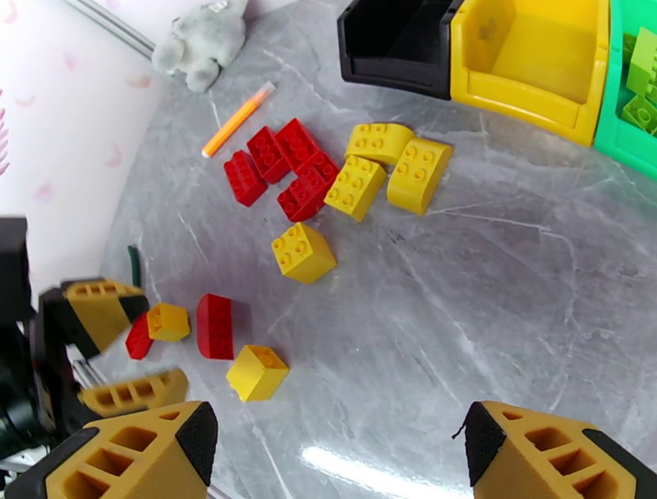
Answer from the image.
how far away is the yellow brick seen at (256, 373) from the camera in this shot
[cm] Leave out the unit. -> 26.4
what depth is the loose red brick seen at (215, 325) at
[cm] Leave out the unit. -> 31.5
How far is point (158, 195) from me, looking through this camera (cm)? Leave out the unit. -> 49.5
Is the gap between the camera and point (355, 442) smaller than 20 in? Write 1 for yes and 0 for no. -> 1
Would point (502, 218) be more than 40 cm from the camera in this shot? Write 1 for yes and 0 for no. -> 0
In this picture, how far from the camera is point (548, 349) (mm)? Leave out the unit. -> 190
